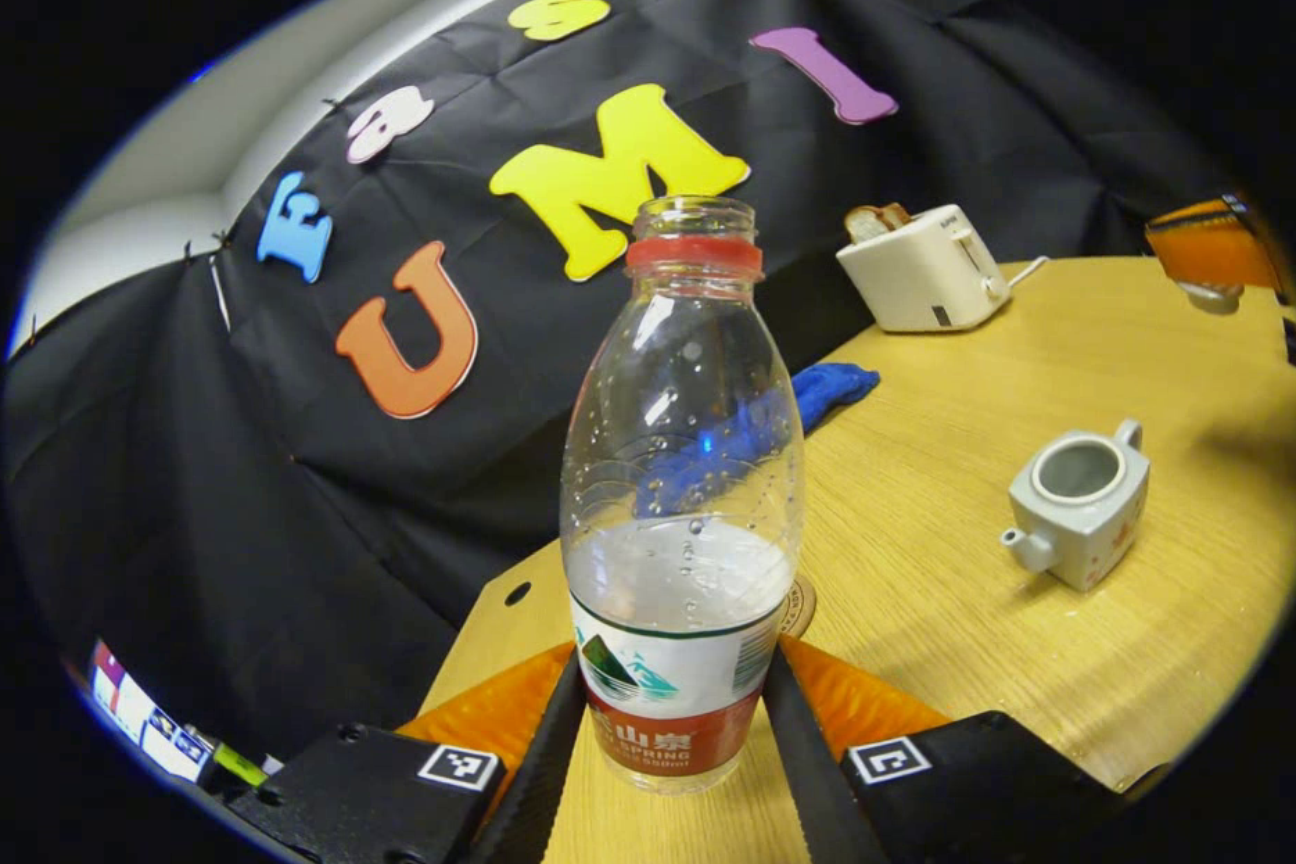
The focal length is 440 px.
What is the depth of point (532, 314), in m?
0.57
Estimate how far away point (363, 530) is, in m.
0.68
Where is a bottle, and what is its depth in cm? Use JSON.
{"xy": [684, 451], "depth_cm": 9.1}
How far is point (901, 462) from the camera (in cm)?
32.1
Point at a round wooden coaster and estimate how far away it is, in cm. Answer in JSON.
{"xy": [800, 601], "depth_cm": 25.8}
